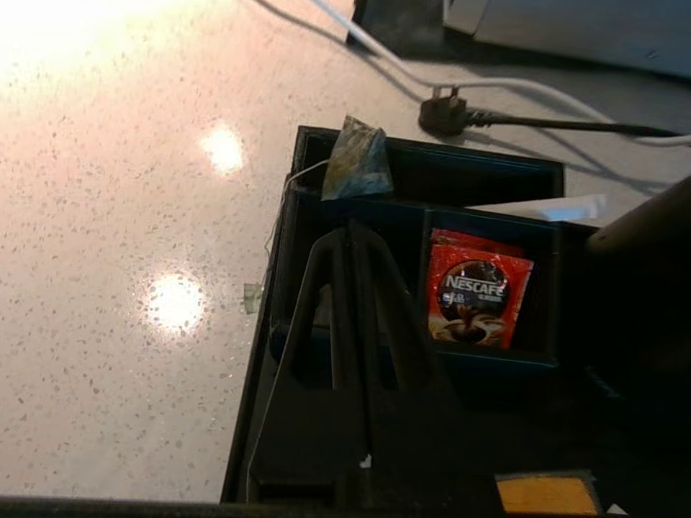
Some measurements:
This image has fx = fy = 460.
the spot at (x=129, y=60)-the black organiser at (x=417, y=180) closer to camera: The black organiser at (x=417, y=180)
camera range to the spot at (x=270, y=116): 38 centimeters
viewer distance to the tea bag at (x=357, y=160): 25 centimeters
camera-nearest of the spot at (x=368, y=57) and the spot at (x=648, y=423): The spot at (x=648, y=423)
